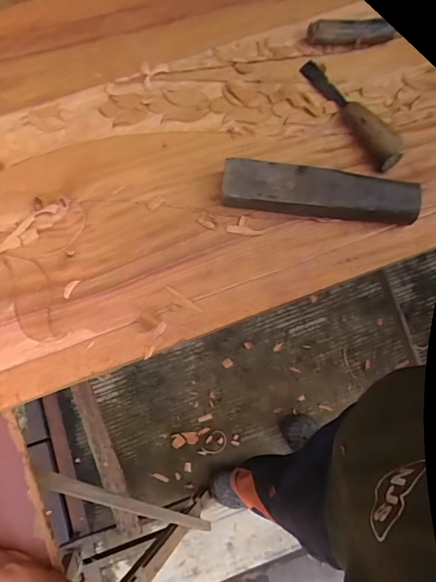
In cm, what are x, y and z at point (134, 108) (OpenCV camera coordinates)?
(-12.3, -27.0, 60.9)

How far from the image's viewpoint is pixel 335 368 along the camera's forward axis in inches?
55.07

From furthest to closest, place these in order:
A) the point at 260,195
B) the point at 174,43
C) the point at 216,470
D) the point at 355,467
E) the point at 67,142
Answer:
the point at 216,470
the point at 174,43
the point at 67,142
the point at 260,195
the point at 355,467

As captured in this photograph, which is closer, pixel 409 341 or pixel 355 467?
pixel 355 467

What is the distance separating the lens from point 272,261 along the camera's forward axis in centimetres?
55.8

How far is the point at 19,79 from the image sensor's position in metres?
0.614

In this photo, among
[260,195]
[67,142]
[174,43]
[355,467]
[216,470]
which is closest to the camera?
[355,467]

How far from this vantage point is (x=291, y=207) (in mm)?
558

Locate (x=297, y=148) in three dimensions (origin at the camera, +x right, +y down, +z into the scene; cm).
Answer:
(11.4, -20.3, 58.9)

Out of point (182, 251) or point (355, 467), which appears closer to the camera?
point (355, 467)

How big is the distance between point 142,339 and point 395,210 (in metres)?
0.366

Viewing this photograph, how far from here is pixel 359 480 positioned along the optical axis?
403mm

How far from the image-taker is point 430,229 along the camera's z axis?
56.1 cm

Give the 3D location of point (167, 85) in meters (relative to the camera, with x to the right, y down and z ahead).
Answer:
(-0.076, -0.305, 0.613)

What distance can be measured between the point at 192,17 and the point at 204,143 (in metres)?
0.217

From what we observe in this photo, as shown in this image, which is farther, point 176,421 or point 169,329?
point 176,421

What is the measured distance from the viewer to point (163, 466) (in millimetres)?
1359

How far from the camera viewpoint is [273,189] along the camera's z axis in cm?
53.5

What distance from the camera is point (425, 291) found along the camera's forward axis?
1.421 meters

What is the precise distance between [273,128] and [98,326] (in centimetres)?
37.2

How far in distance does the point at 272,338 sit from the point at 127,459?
62.7 cm

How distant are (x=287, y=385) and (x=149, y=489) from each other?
56.5 centimetres

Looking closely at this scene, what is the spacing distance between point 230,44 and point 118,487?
3.655ft
